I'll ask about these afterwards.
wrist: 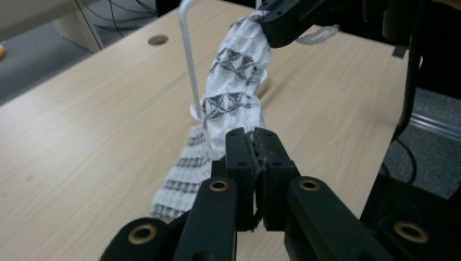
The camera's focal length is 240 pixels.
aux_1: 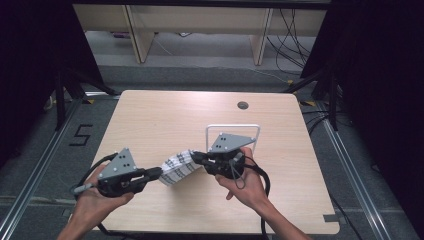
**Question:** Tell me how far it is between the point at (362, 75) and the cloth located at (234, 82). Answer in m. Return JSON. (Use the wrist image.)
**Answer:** {"value_m": 0.386}

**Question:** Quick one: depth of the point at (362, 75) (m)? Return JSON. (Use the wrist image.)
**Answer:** {"value_m": 0.438}

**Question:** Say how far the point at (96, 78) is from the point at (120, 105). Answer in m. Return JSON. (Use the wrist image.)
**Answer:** {"value_m": 0.112}

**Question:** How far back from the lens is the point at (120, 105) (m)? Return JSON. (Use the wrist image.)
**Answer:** {"value_m": 0.421}

